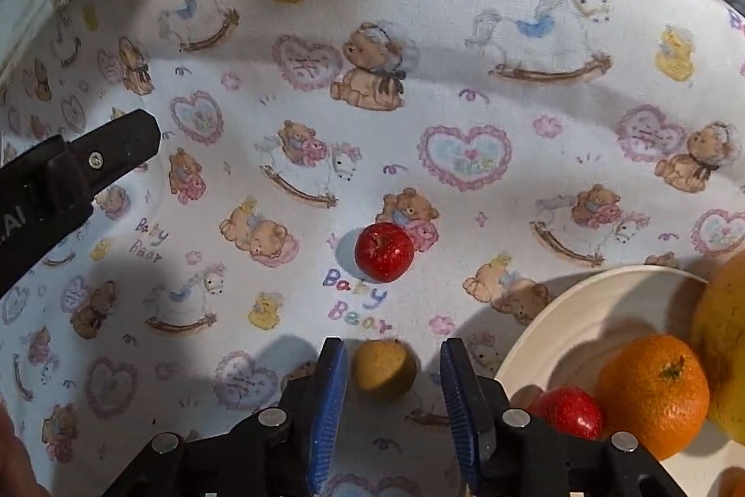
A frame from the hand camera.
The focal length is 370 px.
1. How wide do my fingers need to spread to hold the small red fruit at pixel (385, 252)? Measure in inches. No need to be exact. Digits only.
1
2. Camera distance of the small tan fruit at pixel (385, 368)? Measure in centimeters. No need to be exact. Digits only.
12
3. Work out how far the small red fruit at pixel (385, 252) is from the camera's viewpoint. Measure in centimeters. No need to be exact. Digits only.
16
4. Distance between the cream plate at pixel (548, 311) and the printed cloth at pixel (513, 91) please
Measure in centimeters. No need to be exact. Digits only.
8
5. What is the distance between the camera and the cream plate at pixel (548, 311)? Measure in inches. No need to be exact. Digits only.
5
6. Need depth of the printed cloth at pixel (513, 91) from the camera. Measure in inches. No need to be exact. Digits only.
4
